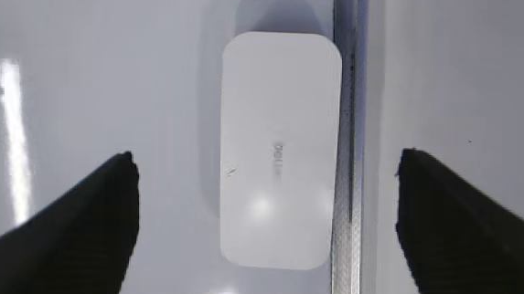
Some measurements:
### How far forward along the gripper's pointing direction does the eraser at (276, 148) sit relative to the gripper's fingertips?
4 inches.

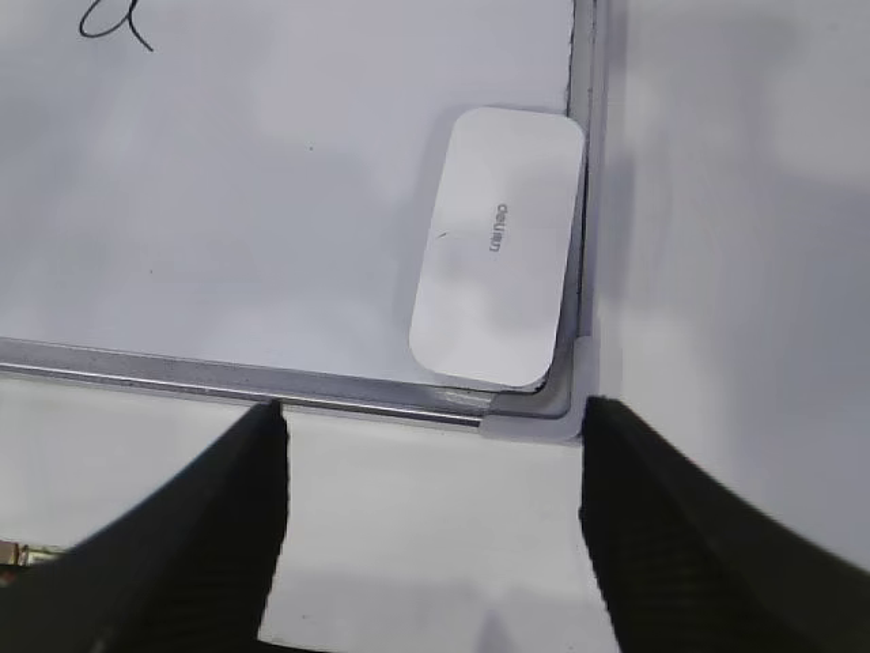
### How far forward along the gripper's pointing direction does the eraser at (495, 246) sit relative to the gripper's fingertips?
7 inches.

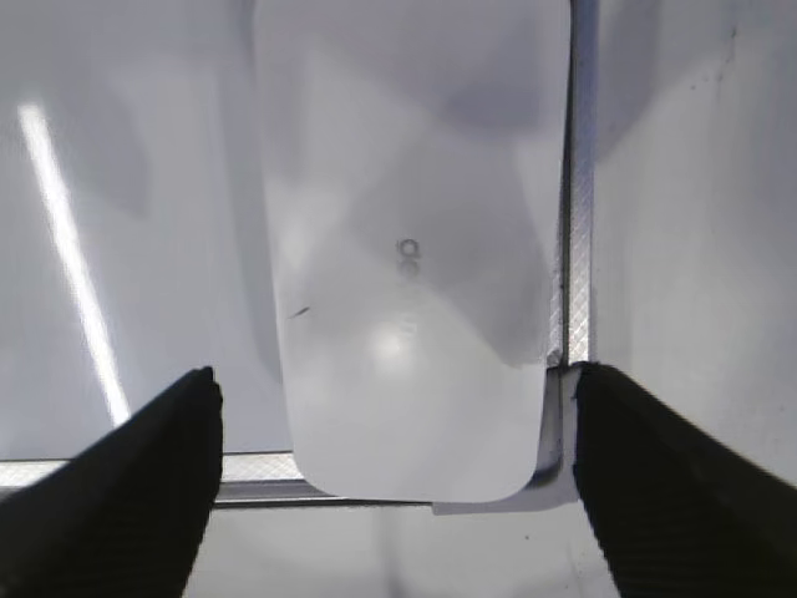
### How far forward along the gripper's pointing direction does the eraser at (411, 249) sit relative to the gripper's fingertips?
1 inch.

